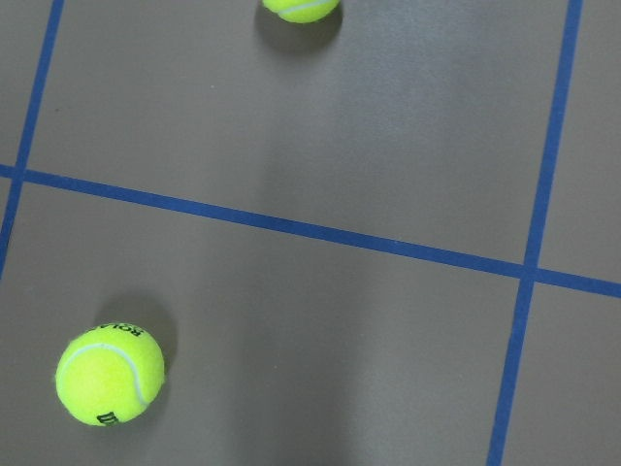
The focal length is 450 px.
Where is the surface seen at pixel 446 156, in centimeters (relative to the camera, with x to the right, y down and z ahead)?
(10.1, -5.5, 33.1)

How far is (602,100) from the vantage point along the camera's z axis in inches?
12.68

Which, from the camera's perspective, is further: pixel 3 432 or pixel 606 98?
pixel 3 432

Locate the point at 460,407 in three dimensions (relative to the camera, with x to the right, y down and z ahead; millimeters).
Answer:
(108, 127, 323)

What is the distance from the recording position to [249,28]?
1.152 feet

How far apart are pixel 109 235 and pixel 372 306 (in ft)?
0.696

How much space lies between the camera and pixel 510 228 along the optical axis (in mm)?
324

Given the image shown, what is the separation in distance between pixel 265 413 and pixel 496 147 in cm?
26.1

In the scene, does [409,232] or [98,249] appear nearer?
[409,232]

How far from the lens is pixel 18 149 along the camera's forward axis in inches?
14.35

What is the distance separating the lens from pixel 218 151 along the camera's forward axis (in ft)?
1.142

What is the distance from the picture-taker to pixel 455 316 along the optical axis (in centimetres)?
32.6

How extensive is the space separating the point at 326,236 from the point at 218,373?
0.434 feet

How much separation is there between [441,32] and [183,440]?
0.365 meters

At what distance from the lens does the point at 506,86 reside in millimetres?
329

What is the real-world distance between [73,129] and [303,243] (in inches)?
8.19

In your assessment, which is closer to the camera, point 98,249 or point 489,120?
point 489,120

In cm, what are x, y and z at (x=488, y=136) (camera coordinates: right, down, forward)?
(13.1, -7.0, 32.9)

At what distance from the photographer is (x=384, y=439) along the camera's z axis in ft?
1.071

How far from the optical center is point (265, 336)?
13.32 inches

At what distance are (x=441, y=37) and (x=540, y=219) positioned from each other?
15.4cm
